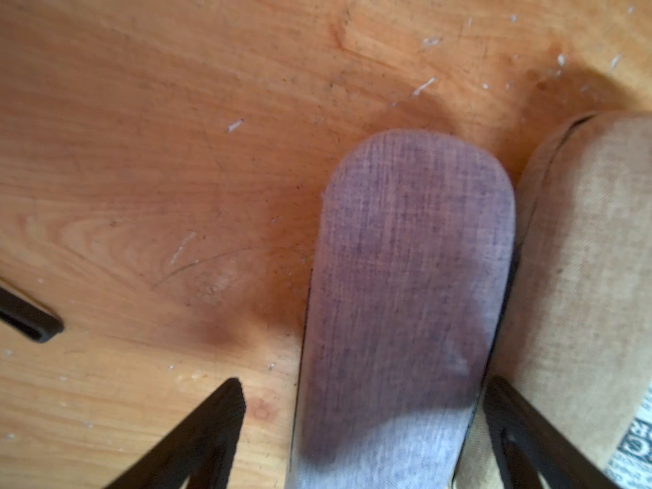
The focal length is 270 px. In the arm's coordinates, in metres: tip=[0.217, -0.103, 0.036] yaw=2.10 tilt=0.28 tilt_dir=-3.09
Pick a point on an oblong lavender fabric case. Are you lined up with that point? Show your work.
Oblong lavender fabric case: pixel (413, 255)
Spot straight below the gripper: (360, 392)
Error right in the picture ≈ 0.014 m
Error up in the picture ≈ 0.049 m
Picture right, in the arm's axes = (cos(yaw), sin(yaw)) = (cos(2.10), sin(2.10)) = (-0.505, 0.863)
Picture up, in the arm's axes = (-sin(yaw), cos(yaw)) = (-0.863, -0.505)
Move = error right × picture right + error up × picture up = 0.014 × (-0.505, 0.863) + 0.049 × (-0.863, -0.505) = (-0.049, -0.013) m
New position = tip + move = (0.217, -0.103) + (-0.049, -0.013) = (0.168, -0.116) m
Distance to move = √((-0.049)² + (-0.013)²) = 0.051 m
Lined up (within 0.02 m)? 0.051 ≥ 0.02, so no
